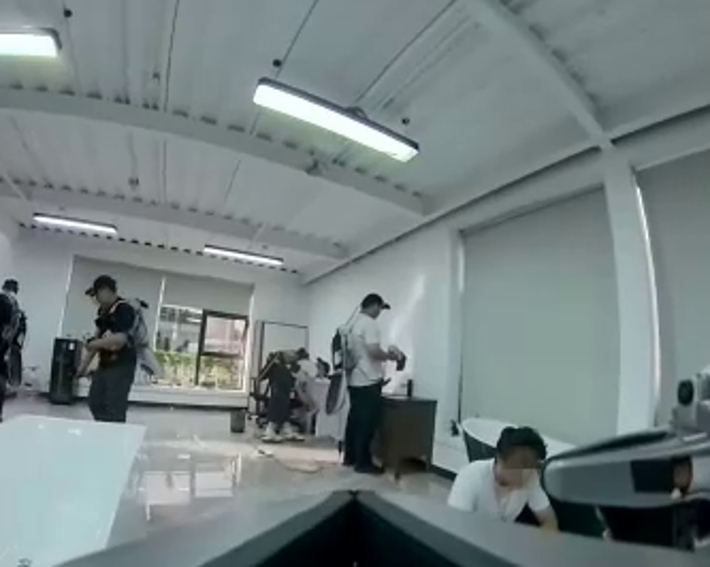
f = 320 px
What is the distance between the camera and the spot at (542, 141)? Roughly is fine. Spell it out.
Eight feet.
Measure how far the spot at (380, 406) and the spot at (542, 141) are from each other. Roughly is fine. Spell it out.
Nine feet.
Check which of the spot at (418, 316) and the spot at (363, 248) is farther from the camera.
The spot at (363, 248).
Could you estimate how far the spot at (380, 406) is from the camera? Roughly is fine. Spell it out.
Nine feet.
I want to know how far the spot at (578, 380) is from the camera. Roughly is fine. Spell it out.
Seven feet.
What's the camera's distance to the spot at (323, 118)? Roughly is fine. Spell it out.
Seven feet.
